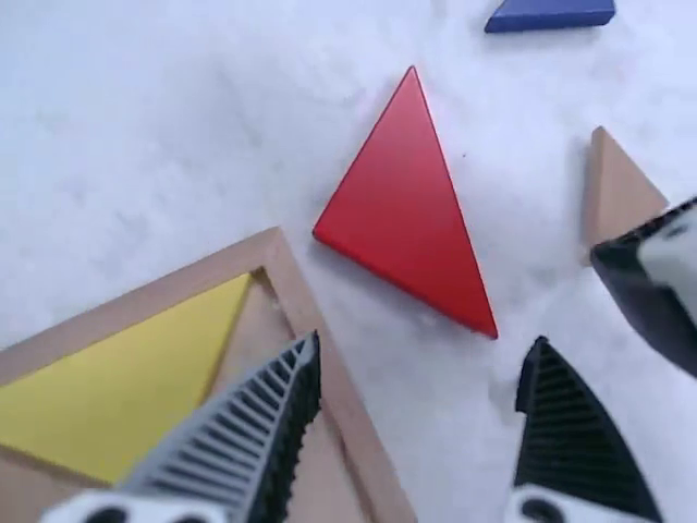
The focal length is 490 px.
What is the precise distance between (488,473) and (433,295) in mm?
62

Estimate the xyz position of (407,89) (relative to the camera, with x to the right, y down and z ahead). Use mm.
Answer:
(24, -56, 167)

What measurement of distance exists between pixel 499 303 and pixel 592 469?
8.4cm

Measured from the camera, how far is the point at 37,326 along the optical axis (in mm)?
153

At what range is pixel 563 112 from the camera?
0.577 ft

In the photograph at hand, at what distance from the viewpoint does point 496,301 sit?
0.169 metres

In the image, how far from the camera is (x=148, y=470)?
0.282 ft

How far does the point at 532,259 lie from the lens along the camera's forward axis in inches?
6.75

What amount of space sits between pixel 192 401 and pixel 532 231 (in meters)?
0.125

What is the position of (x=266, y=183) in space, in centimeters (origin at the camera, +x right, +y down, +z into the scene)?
(-2.4, -2.4, 16.6)

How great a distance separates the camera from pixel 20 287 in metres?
0.153

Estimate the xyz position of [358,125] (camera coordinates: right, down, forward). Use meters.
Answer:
(0.007, -0.044, 0.170)

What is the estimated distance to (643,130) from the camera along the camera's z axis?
0.581 feet

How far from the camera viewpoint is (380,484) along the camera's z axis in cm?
16.0

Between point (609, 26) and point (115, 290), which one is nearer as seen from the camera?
point (115, 290)

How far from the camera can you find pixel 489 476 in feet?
0.545

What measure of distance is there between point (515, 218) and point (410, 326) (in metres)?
0.053

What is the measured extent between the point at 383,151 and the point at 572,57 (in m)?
0.078

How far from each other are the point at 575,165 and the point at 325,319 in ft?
0.339
